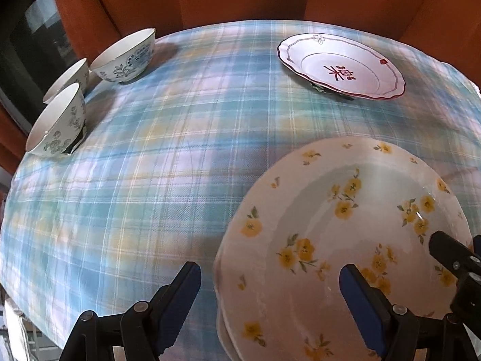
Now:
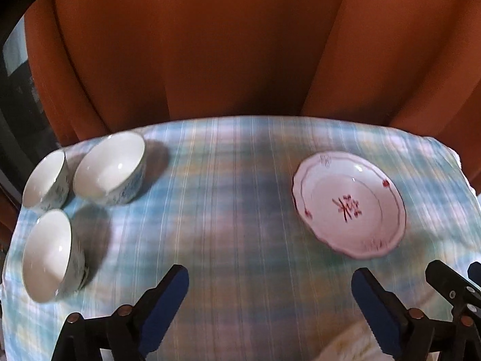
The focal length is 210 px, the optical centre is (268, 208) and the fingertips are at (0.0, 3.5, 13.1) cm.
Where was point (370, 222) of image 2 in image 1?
[364, 85]
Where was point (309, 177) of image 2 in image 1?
[299, 46]
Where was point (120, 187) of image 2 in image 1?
[126, 53]
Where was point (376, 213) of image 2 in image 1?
[372, 81]
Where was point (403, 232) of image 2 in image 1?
[401, 92]
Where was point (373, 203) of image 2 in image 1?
[369, 75]
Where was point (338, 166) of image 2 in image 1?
[332, 45]
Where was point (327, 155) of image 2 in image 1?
[320, 36]
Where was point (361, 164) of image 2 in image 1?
[356, 46]
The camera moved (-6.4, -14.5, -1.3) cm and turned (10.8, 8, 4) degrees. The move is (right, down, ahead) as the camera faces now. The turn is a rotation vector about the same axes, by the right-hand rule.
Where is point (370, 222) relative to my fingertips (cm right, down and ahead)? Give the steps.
Match in image 1: (364, 85)
Lens distortion: too large to triangulate
Depth by eye ≈ 28.0 cm
Right of the camera ≈ 14.9 cm
Down from the camera ≈ 2.1 cm
From the fingertips = (right, down, depth) - fingertips = (14.9, 2.1, 28.0) - (0.0, 3.5, 13.1) = (14.9, -1.4, 14.9) cm
Would the fingertips close on that exact spot? no
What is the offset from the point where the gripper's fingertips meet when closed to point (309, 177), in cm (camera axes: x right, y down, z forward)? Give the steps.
Match in image 1: (299, 46)
Lens distortion: too large to triangulate
Depth by eye ≈ 29.4 cm
Right of the camera ≈ 6.0 cm
Down from the camera ≈ -4.4 cm
From the fingertips = (right, down, depth) - fingertips = (6.0, -4.4, 29.4) - (0.0, 3.5, 13.1) = (6.0, -7.9, 16.3) cm
Would the fingertips close on that exact spot? no
